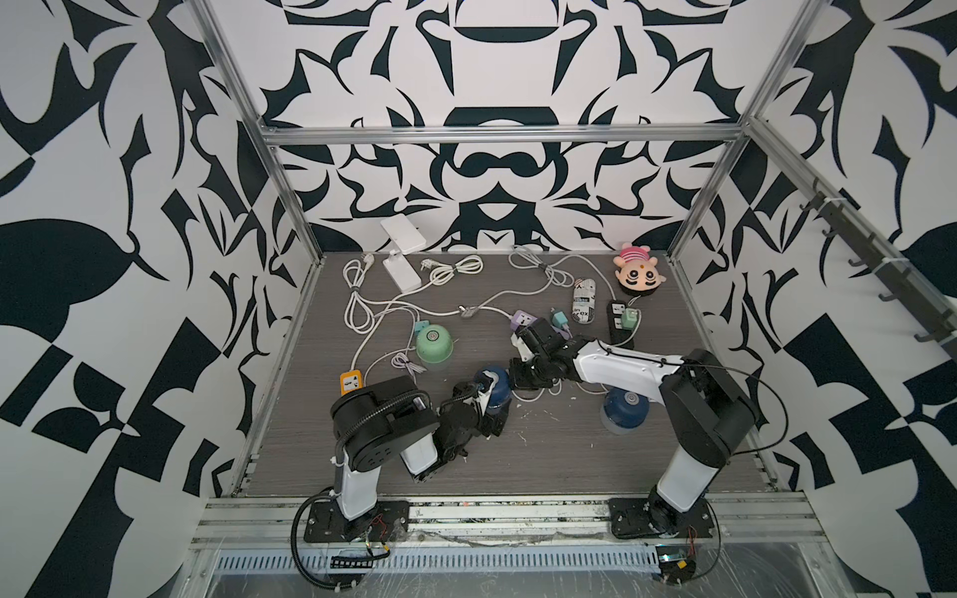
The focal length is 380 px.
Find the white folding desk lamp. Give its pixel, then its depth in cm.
(405, 239), 91.0 cm
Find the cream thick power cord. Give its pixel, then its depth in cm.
(468, 311), 104.9 cm
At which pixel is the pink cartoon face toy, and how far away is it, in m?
(637, 273), 1.065 m
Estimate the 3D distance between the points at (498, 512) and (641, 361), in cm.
44.8
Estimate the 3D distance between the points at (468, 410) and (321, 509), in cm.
36.8
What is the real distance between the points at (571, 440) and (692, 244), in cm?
74.8
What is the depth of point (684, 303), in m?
1.130
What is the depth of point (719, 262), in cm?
105.1
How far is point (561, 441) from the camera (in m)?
0.858
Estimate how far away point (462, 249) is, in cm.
124.6
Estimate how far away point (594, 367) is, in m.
0.620
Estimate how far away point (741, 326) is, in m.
0.967
